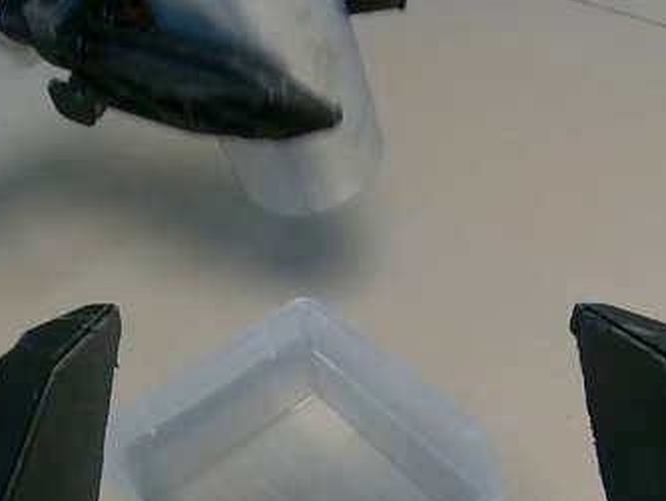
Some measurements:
> Does the spot at x=659, y=452 or the spot at x=46, y=6 sit farther from the camera?
The spot at x=46, y=6 is the farther one.
> How long would a straight line from the spot at x=555, y=334 to the spot at x=659, y=452 be in inches?
I get 10.0 inches.
> What's the 3D distance the spot at x=501, y=334 to the spot at x=24, y=474 in inches?
Roughly 11.4 inches.
> Is it more than 2 inches from the camera to the spot at x=24, y=474?
yep
> The spot at x=555, y=334 or the spot at x=318, y=124: which one is farther away from the camera?
It would be the spot at x=555, y=334.
> How much farther from the camera is the spot at x=501, y=334 than the spot at x=222, y=126 in inches?
I'd say 4.2 inches.
> distance from the spot at x=222, y=126 to the spot at x=318, y=124 in inches?
Best guess: 1.2 inches.
